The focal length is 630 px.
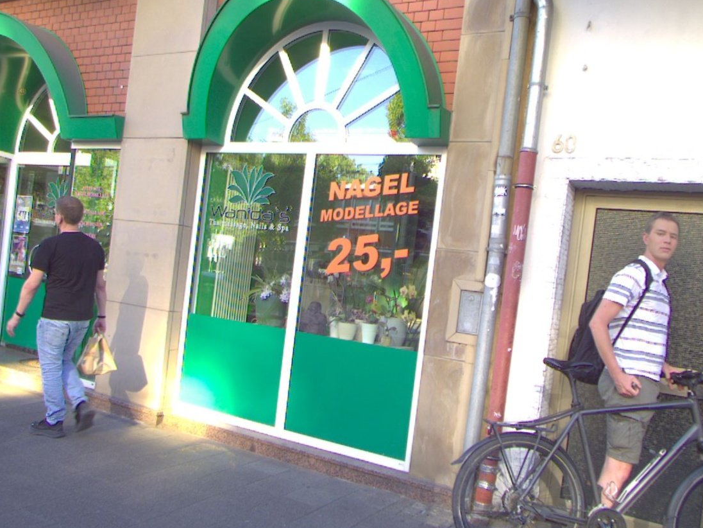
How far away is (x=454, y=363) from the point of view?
14.0ft

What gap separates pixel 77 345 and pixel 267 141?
8.71ft

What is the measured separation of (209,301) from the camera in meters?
5.81

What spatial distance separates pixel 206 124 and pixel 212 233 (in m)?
0.95

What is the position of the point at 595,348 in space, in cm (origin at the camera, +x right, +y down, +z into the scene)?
(143, 47, 363)

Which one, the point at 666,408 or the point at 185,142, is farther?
the point at 185,142

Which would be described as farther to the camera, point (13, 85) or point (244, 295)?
point (13, 85)

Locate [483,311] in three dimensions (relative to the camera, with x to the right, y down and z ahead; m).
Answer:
(0.89, 0.31, 4.19)

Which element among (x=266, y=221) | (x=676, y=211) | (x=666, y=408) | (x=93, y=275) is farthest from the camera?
(x=266, y=221)

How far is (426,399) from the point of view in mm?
4359

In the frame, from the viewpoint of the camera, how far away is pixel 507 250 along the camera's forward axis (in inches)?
165

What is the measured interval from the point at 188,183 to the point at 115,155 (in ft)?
4.46

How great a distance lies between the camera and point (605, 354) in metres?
3.44

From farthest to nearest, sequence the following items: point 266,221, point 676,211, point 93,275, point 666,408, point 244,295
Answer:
point 244,295 → point 266,221 → point 93,275 → point 676,211 → point 666,408

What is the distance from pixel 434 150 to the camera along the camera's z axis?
4.57 m

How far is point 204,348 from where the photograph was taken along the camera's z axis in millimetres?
5465

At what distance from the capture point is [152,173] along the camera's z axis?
5737 mm

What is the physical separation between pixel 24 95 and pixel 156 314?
3748 mm

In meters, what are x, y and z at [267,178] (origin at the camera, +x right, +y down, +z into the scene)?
(-0.68, -0.66, 5.26)

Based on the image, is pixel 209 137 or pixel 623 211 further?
pixel 209 137

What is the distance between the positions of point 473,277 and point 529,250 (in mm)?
410

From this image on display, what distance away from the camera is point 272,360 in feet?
16.7

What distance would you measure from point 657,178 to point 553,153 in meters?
0.66
